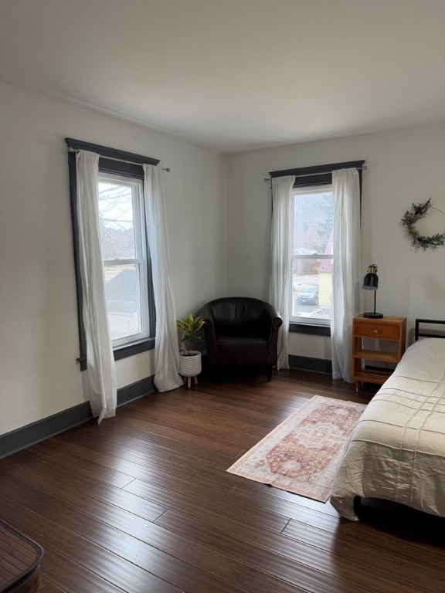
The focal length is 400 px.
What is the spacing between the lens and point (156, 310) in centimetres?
414

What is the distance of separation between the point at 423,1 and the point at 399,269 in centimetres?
273

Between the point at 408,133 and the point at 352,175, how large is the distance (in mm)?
651

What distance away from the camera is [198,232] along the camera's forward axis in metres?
4.87

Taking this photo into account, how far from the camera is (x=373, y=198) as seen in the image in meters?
4.34

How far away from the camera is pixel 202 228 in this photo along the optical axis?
194 inches

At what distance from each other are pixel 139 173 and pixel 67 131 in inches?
32.0

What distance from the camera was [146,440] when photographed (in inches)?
124

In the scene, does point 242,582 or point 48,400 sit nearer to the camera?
point 242,582

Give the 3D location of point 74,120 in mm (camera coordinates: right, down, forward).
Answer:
(-1223, -1453, 3344)

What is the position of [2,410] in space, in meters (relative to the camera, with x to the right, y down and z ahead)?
(-1.59, 0.82, 2.92)

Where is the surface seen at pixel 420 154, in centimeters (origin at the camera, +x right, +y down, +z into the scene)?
(199, -143, 406)

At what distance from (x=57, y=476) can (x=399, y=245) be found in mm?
3746

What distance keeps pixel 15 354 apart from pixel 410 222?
382 centimetres

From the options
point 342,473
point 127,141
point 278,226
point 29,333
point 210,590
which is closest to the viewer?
point 210,590

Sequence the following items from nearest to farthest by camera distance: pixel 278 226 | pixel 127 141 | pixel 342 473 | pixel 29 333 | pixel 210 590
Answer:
pixel 210 590, pixel 342 473, pixel 29 333, pixel 127 141, pixel 278 226

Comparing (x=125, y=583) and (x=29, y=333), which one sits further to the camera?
(x=29, y=333)

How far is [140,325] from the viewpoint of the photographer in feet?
13.8

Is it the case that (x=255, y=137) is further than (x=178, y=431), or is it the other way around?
(x=255, y=137)

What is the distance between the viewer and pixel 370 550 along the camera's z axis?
1.99 metres

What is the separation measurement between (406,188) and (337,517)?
10.7 ft

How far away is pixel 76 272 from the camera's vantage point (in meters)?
3.40

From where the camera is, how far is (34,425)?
3115 millimetres
